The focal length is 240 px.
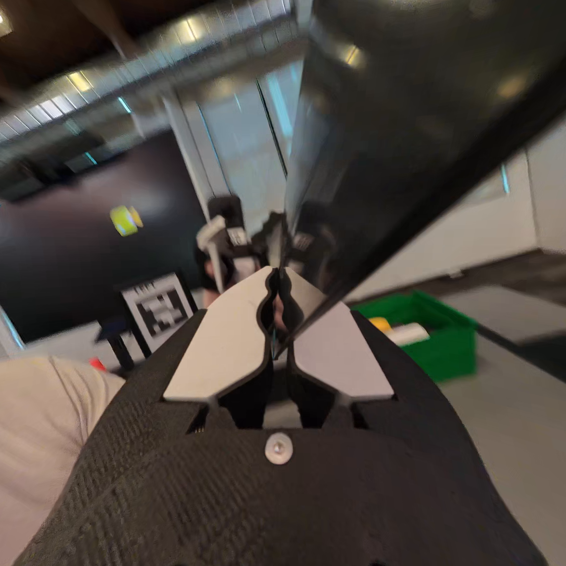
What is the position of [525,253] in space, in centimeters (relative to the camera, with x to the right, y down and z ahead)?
(279.2, -33.5, 273.8)

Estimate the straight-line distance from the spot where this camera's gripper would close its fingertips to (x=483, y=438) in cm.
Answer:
37.3

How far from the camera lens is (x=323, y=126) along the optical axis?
65 millimetres

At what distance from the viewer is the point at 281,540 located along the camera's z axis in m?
0.039

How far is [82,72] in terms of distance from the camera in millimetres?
2006

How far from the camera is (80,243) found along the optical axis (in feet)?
4.984

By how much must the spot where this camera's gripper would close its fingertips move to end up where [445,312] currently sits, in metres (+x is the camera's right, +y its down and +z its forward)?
(0.318, 0.064, 0.317)

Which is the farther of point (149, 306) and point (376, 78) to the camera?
point (149, 306)

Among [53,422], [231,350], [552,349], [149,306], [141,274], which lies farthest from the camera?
[141,274]

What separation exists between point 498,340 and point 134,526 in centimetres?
62.5

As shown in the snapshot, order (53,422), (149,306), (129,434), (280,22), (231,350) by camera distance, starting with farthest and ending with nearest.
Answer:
(280,22) > (149,306) > (53,422) > (231,350) > (129,434)

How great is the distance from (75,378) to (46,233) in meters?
1.749

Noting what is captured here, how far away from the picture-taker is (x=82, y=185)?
56.83 inches

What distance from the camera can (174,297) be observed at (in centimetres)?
94.7

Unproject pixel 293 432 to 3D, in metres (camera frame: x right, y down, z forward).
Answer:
(0.002, 0.033, 0.053)

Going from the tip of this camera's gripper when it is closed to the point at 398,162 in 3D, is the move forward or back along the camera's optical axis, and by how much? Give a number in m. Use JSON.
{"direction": "back", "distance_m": 0.105}

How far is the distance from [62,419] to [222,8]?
2.775m

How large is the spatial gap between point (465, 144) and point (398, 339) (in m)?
0.487

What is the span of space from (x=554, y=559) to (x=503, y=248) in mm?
3457

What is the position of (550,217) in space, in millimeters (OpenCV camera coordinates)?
(2788, -684, 2475)

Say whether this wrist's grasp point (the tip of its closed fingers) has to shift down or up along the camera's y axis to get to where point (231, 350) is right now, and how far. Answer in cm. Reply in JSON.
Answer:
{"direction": "down", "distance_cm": 2.9}

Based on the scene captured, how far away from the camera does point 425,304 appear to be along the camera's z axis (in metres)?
0.536

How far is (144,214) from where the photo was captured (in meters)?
1.451

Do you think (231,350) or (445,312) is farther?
(445,312)

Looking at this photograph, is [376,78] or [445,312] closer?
[376,78]

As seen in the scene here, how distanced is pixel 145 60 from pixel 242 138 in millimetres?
1057

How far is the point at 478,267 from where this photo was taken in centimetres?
279.5
